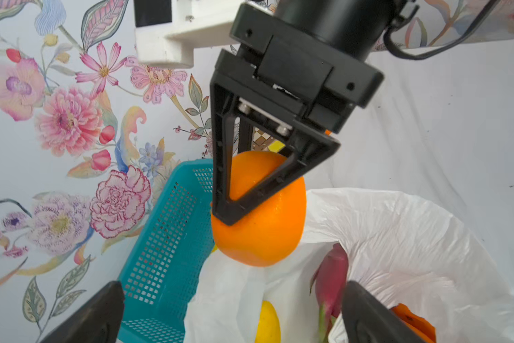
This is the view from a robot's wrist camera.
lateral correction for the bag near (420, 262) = right
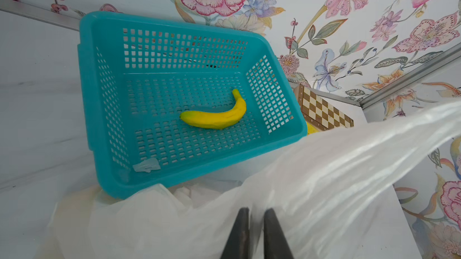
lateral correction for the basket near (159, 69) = left
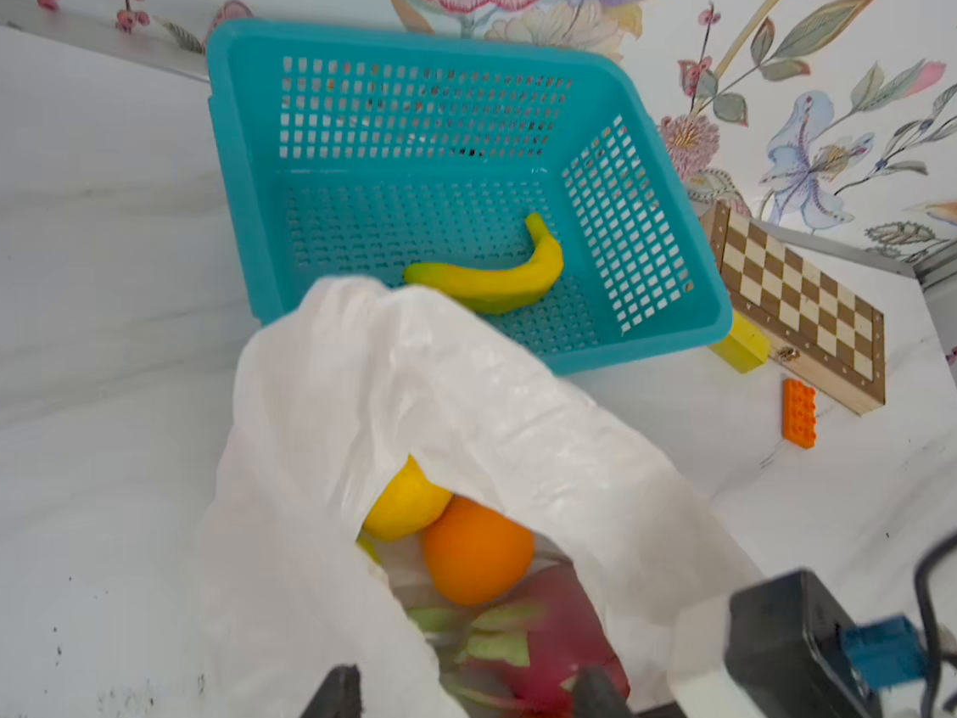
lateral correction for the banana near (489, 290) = right
